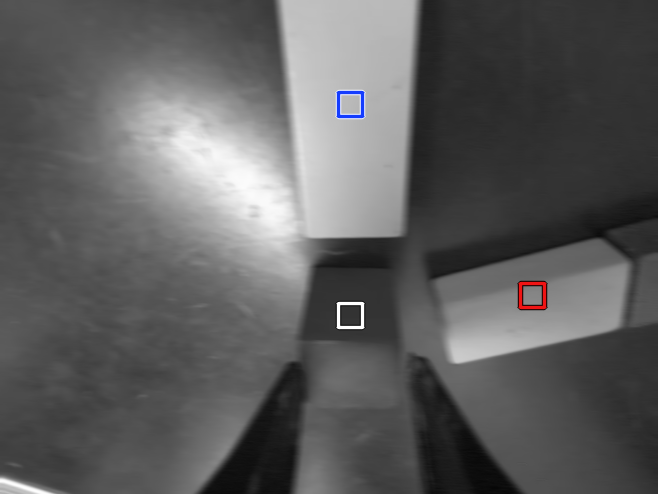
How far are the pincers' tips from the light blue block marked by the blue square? 3.2 inches.
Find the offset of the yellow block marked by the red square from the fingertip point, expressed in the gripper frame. 2.1 inches to the right, then 1.1 inches up, then 0.5 inches forward.
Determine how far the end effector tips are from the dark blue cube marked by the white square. 1.1 inches.
